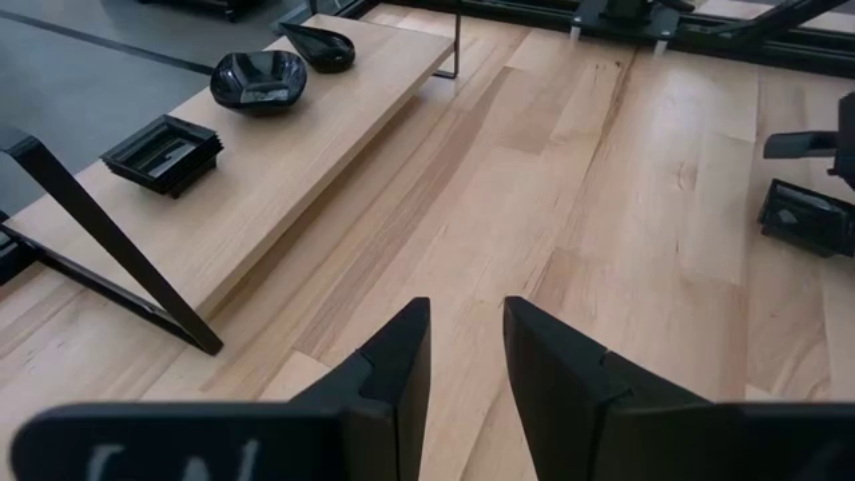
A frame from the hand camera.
How wide does the rounded black dish at (x=259, y=78) measure? Answer: ~8.7 cm.
How far off is the rounded black dish at (x=259, y=78) from whoever took this picture? Answer: ~39.8 cm.
Please give distance of the glossy black teardrop-shaped mini plate at (x=325, y=47) from the rounded black dish at (x=259, y=78). Answer: ~8.1 cm.
